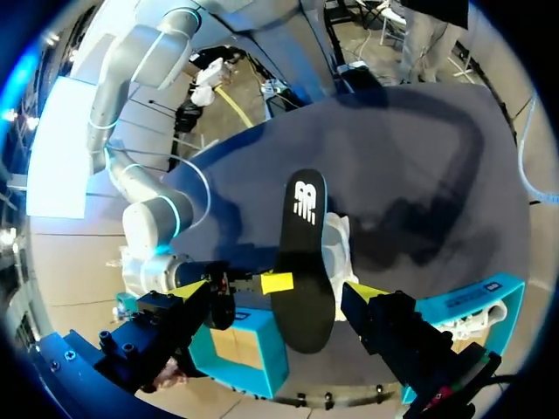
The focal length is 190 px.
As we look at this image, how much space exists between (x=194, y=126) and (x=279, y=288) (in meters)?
2.413

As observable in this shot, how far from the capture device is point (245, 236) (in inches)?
23.72

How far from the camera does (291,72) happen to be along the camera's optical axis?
26.48 inches

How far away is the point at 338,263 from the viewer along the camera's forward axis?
1.288 ft

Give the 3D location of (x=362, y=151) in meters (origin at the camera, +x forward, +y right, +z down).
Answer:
(0.452, 0.235, -0.173)

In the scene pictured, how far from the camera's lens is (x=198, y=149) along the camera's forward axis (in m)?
1.869

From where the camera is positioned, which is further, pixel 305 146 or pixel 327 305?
pixel 305 146

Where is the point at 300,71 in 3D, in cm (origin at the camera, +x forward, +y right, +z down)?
(64.0, 9.9, -63.8)

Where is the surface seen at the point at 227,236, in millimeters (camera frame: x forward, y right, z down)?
(637, -179, 79)

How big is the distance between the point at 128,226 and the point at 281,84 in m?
1.214

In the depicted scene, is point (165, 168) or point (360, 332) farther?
point (165, 168)

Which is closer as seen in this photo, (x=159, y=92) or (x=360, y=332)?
(x=360, y=332)

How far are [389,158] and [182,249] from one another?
868mm

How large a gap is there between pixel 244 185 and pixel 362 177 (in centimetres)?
37.5

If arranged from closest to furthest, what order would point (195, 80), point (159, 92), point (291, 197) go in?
point (291, 197), point (159, 92), point (195, 80)

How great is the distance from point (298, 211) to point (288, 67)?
0.761m

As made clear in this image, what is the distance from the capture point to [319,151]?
509mm

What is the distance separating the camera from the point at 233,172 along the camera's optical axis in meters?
0.645

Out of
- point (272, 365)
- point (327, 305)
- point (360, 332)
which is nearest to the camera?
point (360, 332)

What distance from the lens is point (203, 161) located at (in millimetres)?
728

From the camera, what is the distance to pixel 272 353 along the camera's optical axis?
17.14 inches

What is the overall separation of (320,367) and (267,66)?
4.096 feet

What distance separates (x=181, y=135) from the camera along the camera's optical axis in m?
2.093
